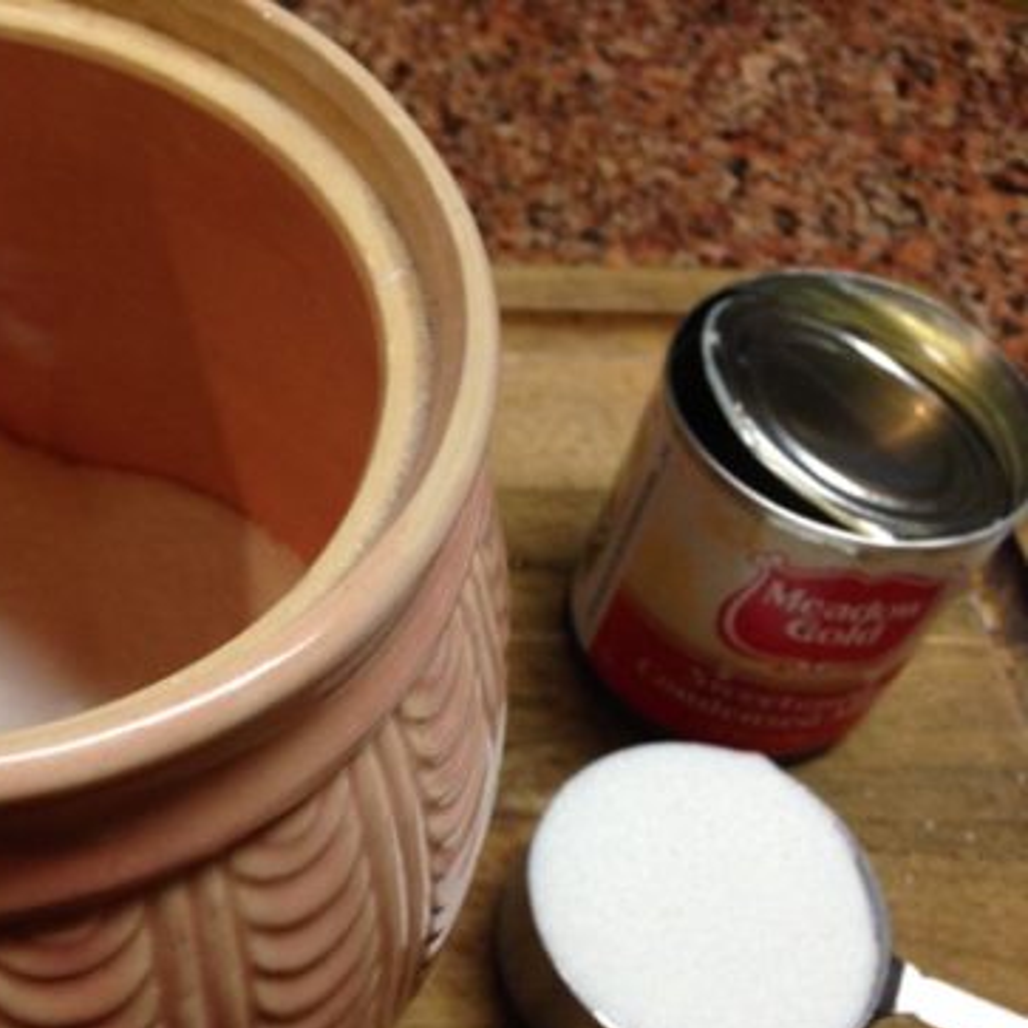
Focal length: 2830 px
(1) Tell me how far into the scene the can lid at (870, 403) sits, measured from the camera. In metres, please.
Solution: Roughly 0.589 m.
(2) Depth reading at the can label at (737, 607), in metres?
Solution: Roughly 0.560 m.
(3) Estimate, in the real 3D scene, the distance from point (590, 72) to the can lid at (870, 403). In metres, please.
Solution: Roughly 0.175 m.
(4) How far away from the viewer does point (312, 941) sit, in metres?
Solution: Roughly 0.429 m.
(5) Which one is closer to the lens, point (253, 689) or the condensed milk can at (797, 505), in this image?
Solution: Point (253, 689).
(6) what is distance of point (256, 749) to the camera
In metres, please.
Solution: Roughly 0.411 m.
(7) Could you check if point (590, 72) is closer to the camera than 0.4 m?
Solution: No.
